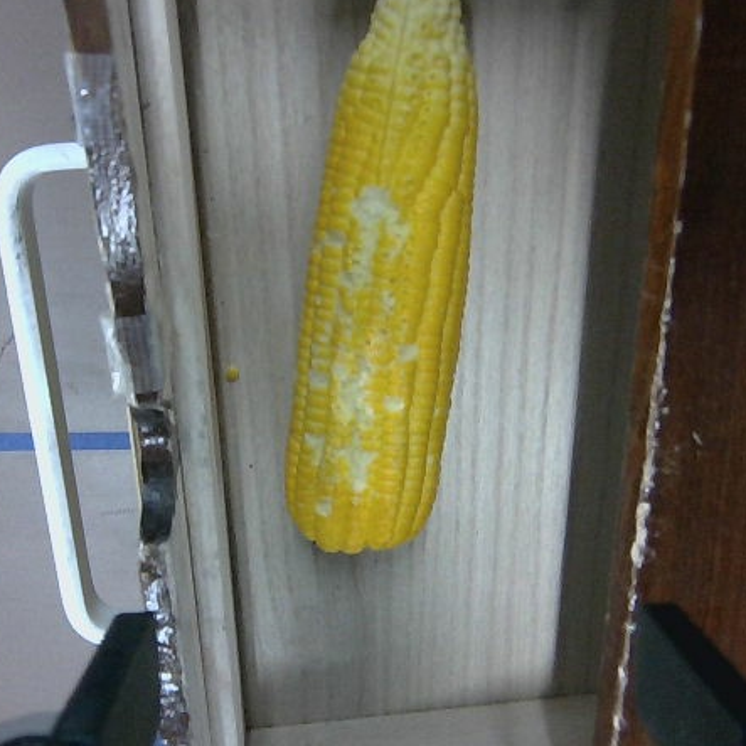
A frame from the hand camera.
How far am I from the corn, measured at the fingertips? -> Around 3.9 inches, I'd say.
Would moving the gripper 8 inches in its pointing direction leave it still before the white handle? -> no
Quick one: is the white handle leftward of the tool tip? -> yes
